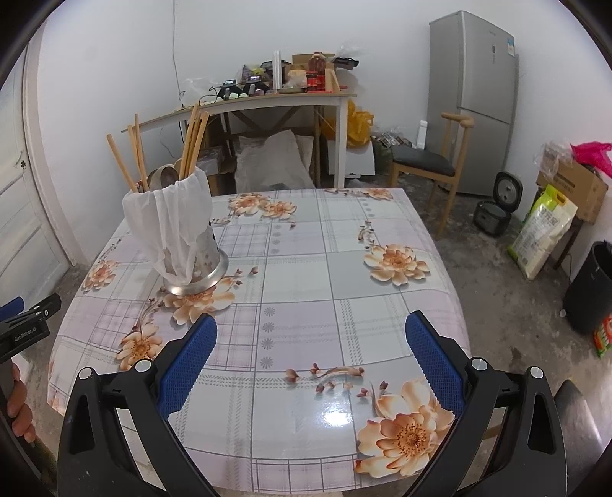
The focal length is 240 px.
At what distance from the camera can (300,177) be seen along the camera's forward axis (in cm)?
153.3

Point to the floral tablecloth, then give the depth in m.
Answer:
[298, 290], 0.322 m

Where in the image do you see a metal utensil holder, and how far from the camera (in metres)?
(208,263), 0.322 metres

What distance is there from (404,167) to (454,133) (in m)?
0.915

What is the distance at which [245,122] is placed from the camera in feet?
5.458

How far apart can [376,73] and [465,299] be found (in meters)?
1.956

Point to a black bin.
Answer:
[590,287]

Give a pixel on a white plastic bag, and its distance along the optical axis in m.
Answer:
(168, 221), 0.236 m

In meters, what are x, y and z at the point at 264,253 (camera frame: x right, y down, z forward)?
(-0.081, 0.003, 0.387)

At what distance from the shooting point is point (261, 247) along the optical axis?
397 mm

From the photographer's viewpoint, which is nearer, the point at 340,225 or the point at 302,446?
the point at 302,446

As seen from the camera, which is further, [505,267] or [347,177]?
[347,177]

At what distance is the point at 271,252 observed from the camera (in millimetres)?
387

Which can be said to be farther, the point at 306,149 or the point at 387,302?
the point at 306,149

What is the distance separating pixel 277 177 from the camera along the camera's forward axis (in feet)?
4.865

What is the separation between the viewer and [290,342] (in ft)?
0.844

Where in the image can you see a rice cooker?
(497, 210)

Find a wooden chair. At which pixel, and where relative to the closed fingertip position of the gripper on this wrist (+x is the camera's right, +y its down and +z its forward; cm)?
[432,161], offset (62.9, -51.2, 93.1)

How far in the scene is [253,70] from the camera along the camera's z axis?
1.393m

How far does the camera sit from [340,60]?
1401 mm

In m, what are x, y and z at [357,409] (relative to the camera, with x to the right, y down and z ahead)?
(0.043, 0.156, 0.191)

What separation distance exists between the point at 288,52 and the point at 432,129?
1.471 metres

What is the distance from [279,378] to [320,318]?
9.3cm
